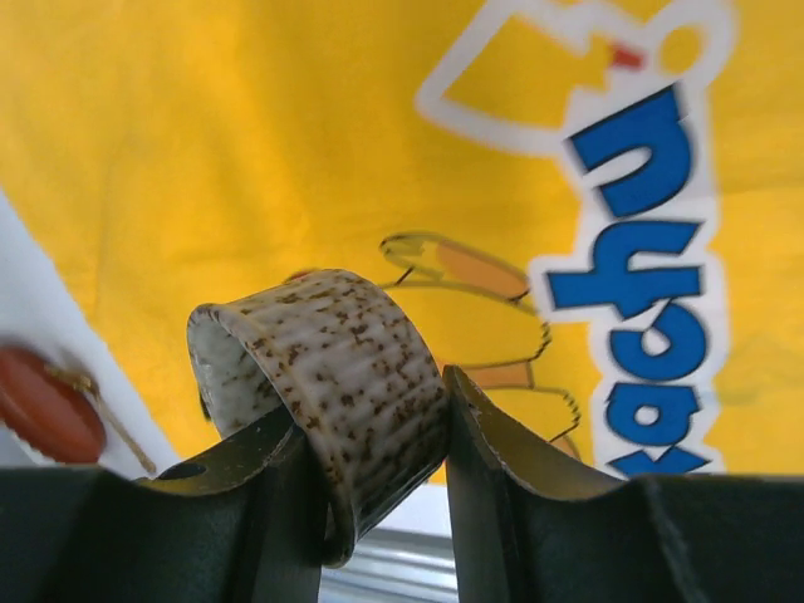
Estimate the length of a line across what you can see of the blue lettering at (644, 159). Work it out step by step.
Actual span ~ 4.2 cm
Edges: (621, 112), (665, 200)
Span in pixels = sqrt((665 - 621)**2 + (200 - 112)**2) = 98 px
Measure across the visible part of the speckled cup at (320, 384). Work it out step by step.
Actual span ~ 6.0 cm
Edges: (249, 296), (409, 493)
Span in pixels = sqrt((409 - 249)**2 + (493 - 296)**2) = 254 px
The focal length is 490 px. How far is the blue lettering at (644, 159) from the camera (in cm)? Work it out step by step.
Distance = focal length * actual span / span in pixels = 490 * 4.2 / 98 = 21.0 cm
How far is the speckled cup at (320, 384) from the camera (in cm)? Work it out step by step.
Distance = focal length * actual span / span in pixels = 490 * 6.0 / 254 = 11.6 cm
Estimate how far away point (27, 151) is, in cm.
34.1
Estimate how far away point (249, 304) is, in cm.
11.4
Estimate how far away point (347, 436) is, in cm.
10.0
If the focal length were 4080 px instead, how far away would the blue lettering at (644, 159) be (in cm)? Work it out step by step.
Distance = focal length * actual span / span in pixels = 4080 * 4.2 / 98 = 174.9 cm
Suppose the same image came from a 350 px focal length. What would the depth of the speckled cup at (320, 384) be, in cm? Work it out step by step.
Distance = focal length * actual span / span in pixels = 350 * 6.0 / 254 = 8.3 cm
